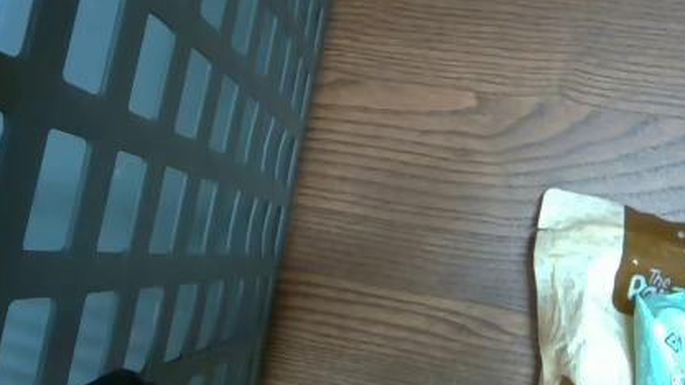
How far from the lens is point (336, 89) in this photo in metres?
0.335

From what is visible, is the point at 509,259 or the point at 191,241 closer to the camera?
the point at 191,241

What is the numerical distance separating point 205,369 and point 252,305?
5.5cm

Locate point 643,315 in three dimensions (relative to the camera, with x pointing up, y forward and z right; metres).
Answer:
(-0.057, 0.230, 0.139)

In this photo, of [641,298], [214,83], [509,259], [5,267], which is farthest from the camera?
[509,259]

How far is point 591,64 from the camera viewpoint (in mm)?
297

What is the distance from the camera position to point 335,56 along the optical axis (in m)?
0.339

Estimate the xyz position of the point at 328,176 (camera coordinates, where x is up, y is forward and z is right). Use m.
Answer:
(0.009, 0.329, -0.007)

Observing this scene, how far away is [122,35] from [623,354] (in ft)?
0.783

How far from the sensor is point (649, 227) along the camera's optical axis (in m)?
0.267

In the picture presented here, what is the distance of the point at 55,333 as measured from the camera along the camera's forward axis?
0.125 m

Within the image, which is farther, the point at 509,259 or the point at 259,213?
the point at 509,259

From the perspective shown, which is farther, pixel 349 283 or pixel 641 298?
pixel 349 283

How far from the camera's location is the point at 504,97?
0.308 metres

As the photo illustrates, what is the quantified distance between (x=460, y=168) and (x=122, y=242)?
20.8 cm

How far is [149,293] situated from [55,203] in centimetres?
5.2

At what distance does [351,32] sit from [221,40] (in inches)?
6.81

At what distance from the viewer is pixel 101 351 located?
14.3cm

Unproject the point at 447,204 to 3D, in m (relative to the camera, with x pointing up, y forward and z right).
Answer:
(-0.007, 0.308, 0.061)

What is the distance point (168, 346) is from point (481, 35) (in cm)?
24.3

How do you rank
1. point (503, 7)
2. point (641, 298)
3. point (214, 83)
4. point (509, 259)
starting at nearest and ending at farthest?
point (214, 83), point (641, 298), point (509, 259), point (503, 7)

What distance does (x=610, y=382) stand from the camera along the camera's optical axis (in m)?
0.234

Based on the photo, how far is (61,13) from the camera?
114 millimetres
